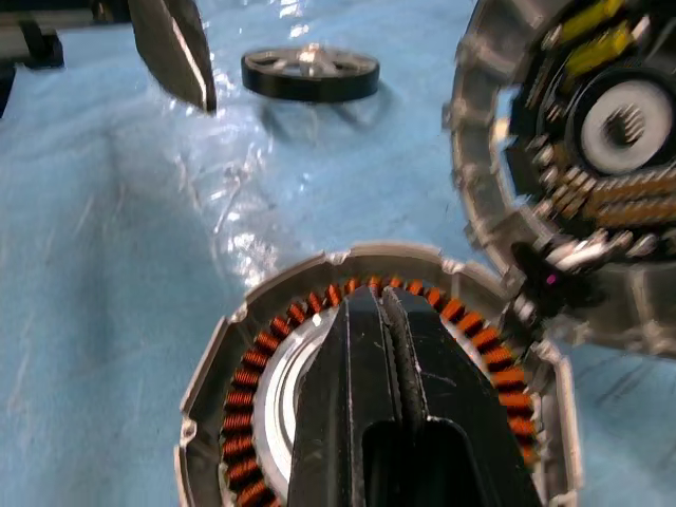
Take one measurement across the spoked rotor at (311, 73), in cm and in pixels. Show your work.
True size: about 7.8 cm
Edges: (242, 73), (378, 73)
Apparent size = 378 - 242 = 136 px
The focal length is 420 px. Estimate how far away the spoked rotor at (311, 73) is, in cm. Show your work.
Depth = focal length * true size / apparent size = 420 * 7.8 / 136 = 24.1 cm
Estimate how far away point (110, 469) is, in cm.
13.0
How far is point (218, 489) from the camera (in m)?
0.096
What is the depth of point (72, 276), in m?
0.196
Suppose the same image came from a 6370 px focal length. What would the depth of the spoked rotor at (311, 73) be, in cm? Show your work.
Depth = focal length * true size / apparent size = 6370 * 7.8 / 136 = 365.3 cm
